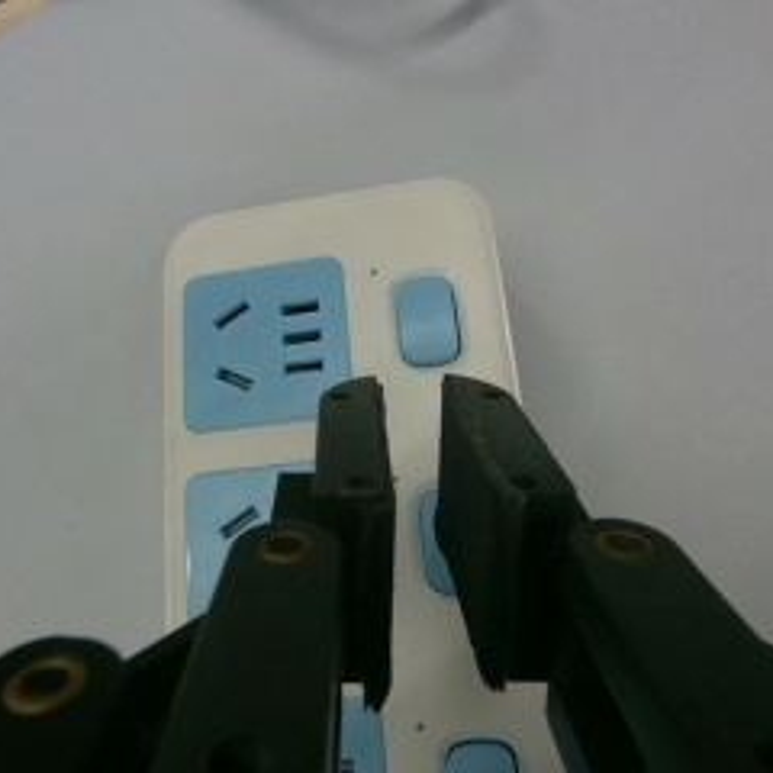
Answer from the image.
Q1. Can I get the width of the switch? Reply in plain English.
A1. Looks like 1.2 cm.

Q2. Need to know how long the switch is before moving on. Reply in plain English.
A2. About 1.8 cm, I think.

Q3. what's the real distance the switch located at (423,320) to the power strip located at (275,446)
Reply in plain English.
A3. I get 3.8 cm.

